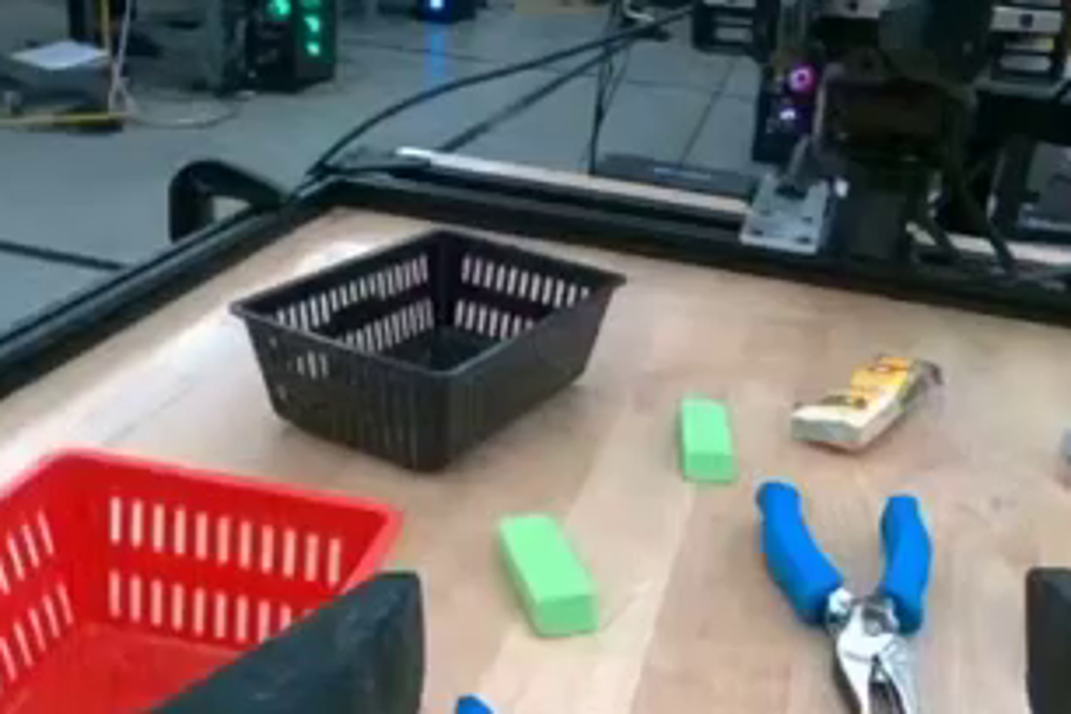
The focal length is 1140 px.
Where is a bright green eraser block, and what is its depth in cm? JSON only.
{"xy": [547, 572], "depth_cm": 39.5}
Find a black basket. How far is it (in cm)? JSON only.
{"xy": [432, 334], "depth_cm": 57.9}
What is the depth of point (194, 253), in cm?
63.0
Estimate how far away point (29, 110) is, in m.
4.033
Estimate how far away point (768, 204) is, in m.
0.781
